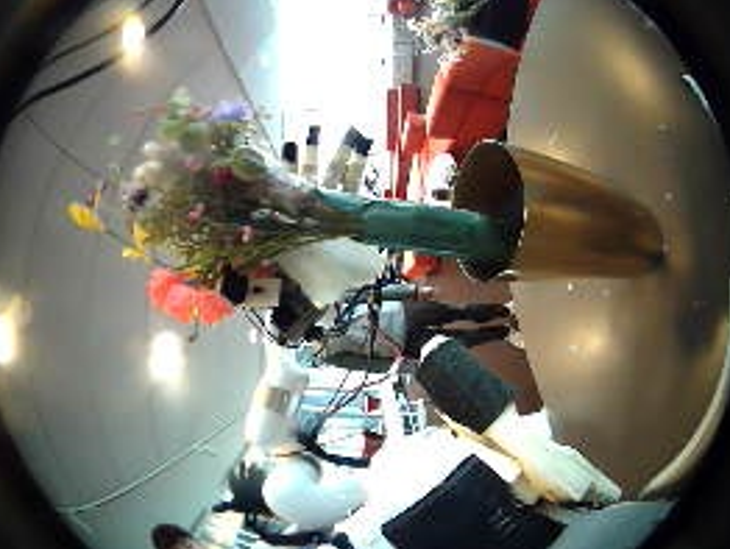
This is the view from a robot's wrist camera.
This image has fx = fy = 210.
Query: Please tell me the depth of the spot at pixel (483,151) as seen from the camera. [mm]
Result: 134 mm
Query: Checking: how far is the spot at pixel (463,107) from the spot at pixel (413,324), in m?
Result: 1.48 m
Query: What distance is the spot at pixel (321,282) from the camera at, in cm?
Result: 18 cm
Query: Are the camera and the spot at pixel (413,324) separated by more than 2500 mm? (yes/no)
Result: no
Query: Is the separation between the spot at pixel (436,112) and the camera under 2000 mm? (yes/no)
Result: yes
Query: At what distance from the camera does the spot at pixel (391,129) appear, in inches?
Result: 159 in
